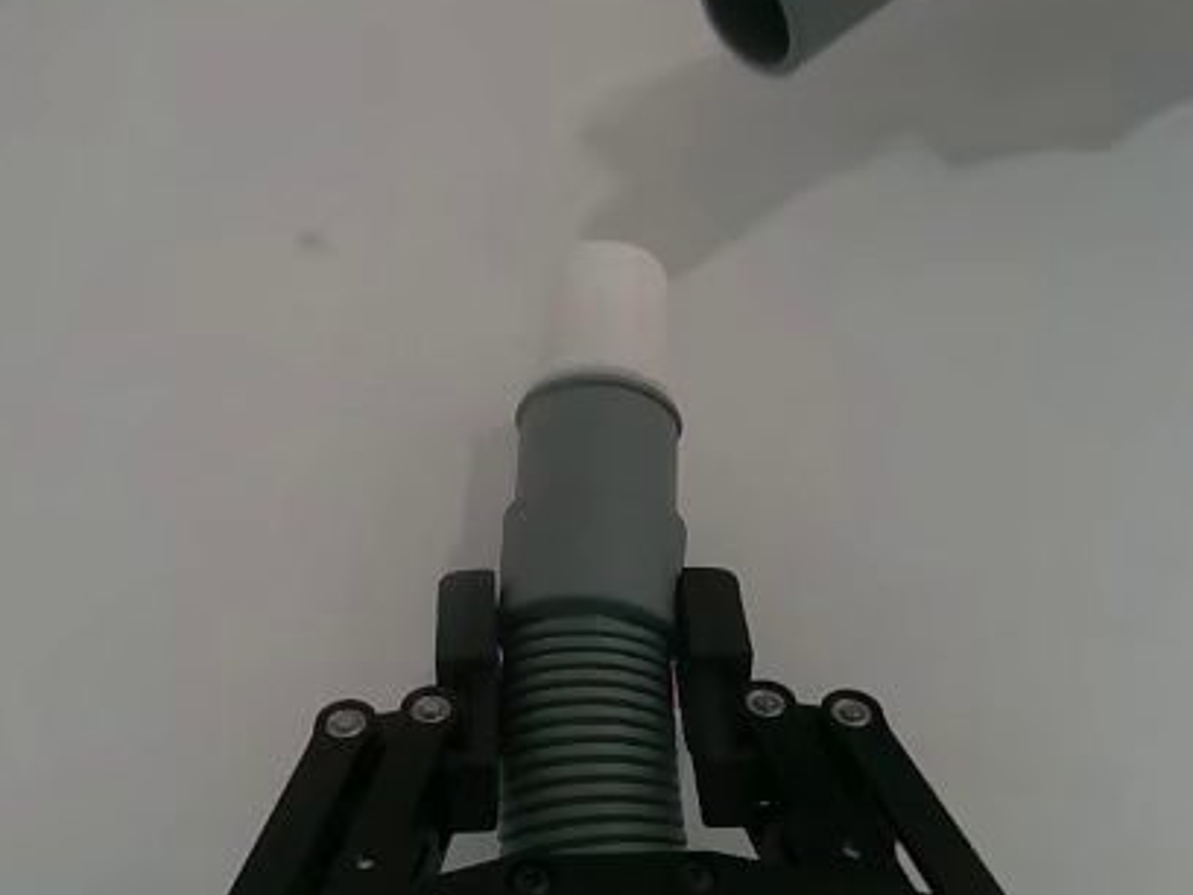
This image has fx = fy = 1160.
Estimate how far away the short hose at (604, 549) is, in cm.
15.4
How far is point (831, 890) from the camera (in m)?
0.102
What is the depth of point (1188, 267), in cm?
21.9
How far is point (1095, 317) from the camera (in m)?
0.211
